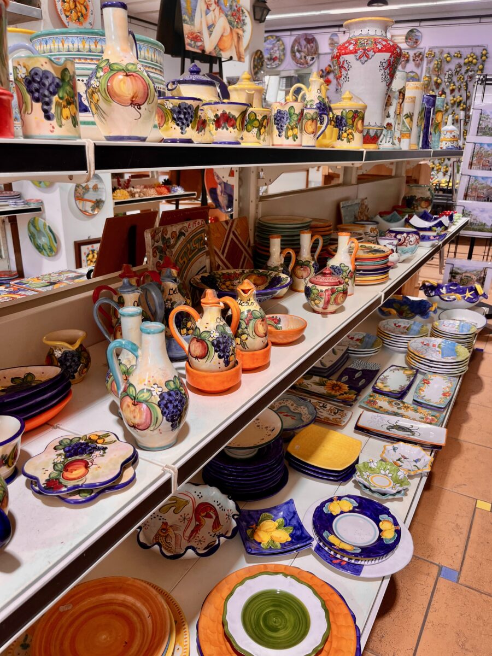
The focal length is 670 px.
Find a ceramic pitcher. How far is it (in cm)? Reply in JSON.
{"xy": [150, 390], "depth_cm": 110.3}
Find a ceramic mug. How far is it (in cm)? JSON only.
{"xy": [46, 97], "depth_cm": 95.0}
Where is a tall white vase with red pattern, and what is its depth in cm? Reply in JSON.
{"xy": [368, 69], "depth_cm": 217.5}
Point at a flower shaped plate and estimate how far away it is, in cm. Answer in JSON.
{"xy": [78, 463], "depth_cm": 106.3}
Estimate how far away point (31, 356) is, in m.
1.38
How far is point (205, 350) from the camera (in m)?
1.29
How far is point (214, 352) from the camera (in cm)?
128.6
